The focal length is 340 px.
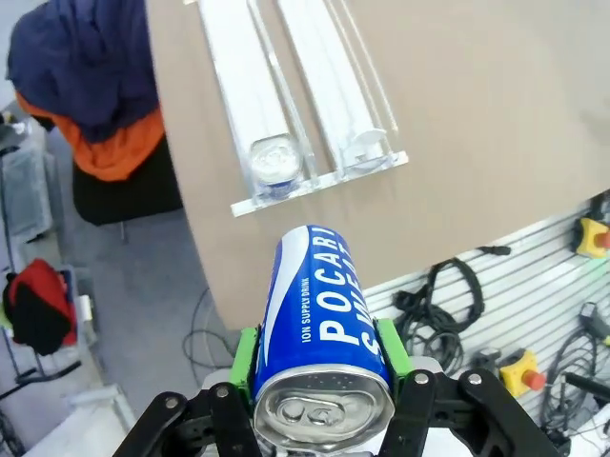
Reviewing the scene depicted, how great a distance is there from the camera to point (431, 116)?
1.536 ft

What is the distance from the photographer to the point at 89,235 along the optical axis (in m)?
1.310

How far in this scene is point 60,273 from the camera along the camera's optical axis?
1.157 m

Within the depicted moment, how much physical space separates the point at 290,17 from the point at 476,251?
535 millimetres

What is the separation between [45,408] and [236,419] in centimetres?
202.1

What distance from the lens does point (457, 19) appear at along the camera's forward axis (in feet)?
1.528

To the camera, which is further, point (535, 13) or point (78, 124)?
point (78, 124)

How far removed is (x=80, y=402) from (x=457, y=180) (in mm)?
1804

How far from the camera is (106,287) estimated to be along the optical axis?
4.327 ft

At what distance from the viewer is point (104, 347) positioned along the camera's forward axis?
1.322 m

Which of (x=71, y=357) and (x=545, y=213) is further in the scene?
(x=71, y=357)

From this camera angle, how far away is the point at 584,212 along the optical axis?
63.8 cm

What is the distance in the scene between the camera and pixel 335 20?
45.3cm

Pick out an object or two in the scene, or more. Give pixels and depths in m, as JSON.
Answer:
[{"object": "dispenser", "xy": [250, 90], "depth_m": 0.443}, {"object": "blue can", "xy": [319, 305], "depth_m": 0.127}]

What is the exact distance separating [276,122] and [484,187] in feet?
1.063

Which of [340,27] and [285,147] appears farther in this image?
[340,27]

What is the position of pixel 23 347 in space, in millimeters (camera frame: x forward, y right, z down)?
(1239, -1445, 504)

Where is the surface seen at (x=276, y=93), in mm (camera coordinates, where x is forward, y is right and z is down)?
(448, -49, -214)
